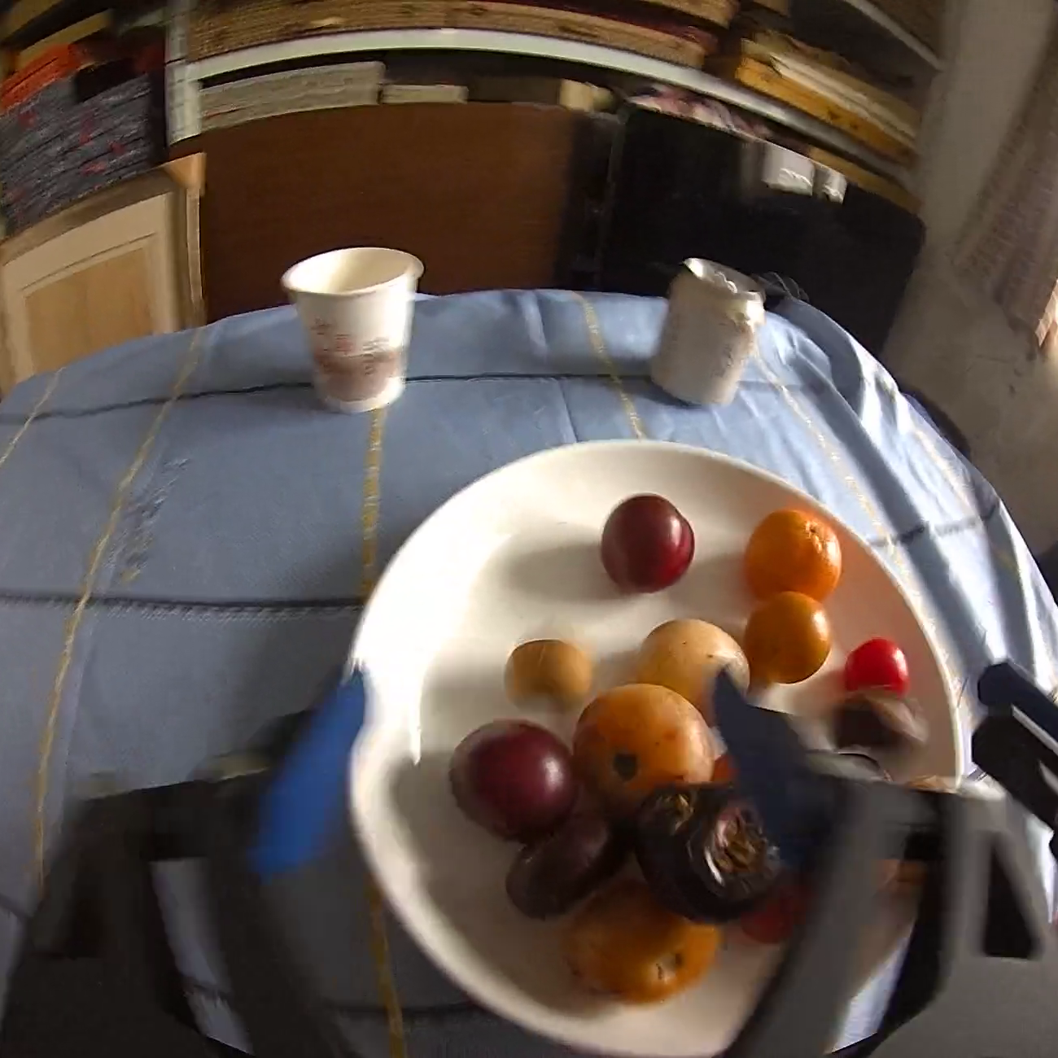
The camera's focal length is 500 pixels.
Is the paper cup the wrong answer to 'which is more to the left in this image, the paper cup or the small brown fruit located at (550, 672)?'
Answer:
No.
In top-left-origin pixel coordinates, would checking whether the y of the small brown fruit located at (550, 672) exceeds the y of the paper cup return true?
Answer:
Yes.
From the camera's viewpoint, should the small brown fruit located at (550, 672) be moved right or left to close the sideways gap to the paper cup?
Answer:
Left.
